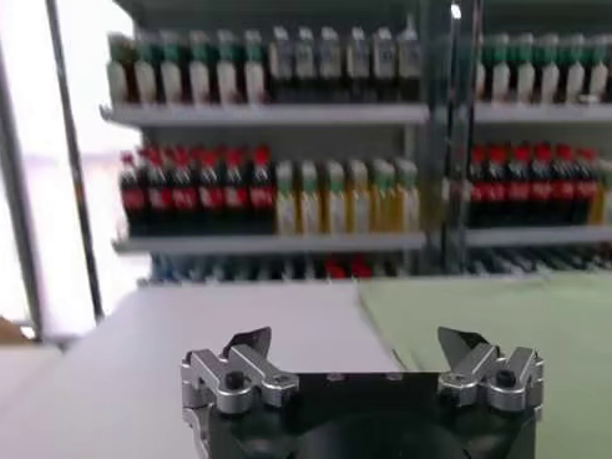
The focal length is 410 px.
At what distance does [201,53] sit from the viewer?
0.865 m

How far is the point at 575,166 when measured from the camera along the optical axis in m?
0.860

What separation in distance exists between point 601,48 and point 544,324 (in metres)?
0.800

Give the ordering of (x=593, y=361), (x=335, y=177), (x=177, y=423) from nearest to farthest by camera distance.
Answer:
(x=177, y=423) → (x=593, y=361) → (x=335, y=177)

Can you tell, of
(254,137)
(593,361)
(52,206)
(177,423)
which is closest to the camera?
(177,423)

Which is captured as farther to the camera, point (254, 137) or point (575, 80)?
point (254, 137)

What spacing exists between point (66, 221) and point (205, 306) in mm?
1496

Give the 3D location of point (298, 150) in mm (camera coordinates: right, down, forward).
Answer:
(-18, -213, 1118)

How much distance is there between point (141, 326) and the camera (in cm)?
42.4

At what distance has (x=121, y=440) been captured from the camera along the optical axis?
0.291 m

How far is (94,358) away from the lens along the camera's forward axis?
0.375 metres

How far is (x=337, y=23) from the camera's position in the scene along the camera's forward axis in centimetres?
107.1

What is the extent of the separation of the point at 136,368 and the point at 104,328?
81 mm

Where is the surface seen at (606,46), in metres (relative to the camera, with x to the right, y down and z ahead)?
(0.679, -0.412, 0.886)

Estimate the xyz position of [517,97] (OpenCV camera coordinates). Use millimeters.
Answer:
(477, -296, 897)

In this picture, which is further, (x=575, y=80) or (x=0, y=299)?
(x=0, y=299)

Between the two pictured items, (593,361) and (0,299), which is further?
(0,299)

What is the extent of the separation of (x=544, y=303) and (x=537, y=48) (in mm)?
686

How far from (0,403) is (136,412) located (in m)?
0.105

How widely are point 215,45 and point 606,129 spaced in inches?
44.31

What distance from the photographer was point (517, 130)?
44.39 inches

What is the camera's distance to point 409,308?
0.455m

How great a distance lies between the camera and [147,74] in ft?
2.799
